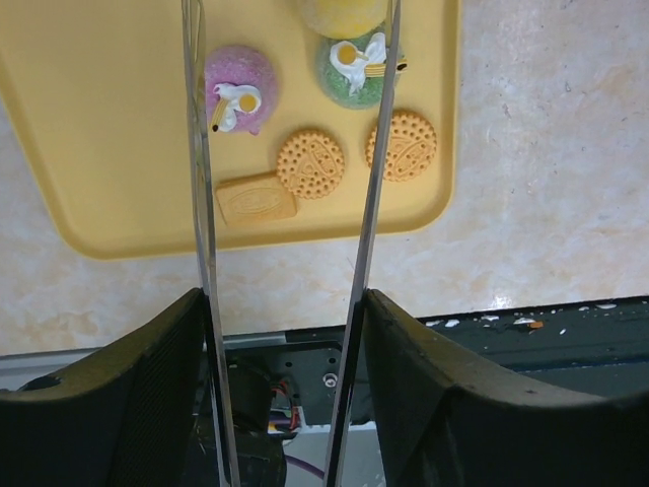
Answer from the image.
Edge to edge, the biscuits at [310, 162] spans 0.048 meters.
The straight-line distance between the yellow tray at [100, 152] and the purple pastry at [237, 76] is 0.128 meters.
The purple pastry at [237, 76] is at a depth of 0.267 meters.
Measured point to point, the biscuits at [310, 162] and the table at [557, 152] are 0.174 meters apart.
